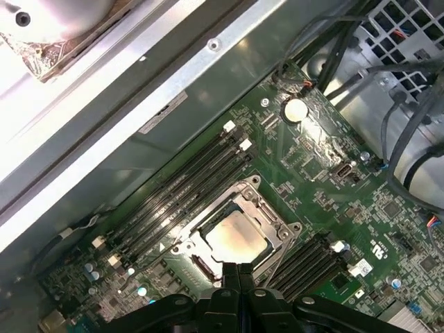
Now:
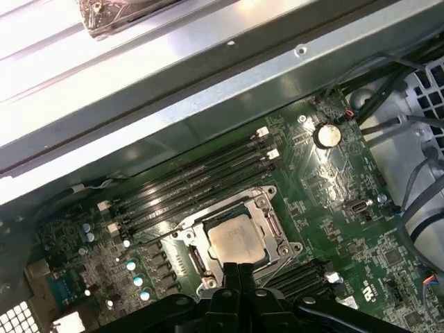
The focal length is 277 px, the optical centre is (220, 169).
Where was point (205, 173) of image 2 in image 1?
[187, 181]
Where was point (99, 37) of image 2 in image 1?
[50, 81]
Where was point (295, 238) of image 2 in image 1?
[292, 219]
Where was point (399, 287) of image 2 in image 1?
[406, 237]
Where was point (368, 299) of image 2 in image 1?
[379, 257]
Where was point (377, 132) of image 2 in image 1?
[342, 93]
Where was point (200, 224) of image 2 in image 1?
[196, 232]
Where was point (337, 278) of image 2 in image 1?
[343, 246]
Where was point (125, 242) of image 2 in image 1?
[130, 270]
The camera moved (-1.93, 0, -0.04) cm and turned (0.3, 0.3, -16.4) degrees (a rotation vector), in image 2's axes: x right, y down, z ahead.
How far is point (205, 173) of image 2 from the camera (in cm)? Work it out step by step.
Same point in image 1: (187, 181)
Lens distortion: small
Without the rotation = (187, 181) rotated by (-0.3, -0.3, 16.4) degrees = (183, 172)
Shift in x = 183 - 205 = -22 px
Pixels from centre = 183 - 220 = -37 px
Depth = (focal length * move right - pixels from centre * move ahead) / shift = (277 * (-1.93) - (-37) * (-0.04)) / (-22) = (-534.61 - 1.48) / (-22) = -536.09 / (-22) = 24.4 cm
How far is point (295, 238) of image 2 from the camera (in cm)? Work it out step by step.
Same point in image 1: (292, 219)
Lens distortion: small
Without the rotation = (292, 219) rotated by (-0.3, -0.3, 16.4) degrees = (273, 239)
Shift in x = 273 - 295 = -22 px
Pixels from centre = 273 - 220 = 53 px
Depth = (focal length * move right - pixels from centre * move ahead) / shift = (277 * (-1.93) - 53 * (-0.04)) / (-22) = (-534.61 - (-2.12)) / (-22) = -532.49 / (-22) = 24.2 cm
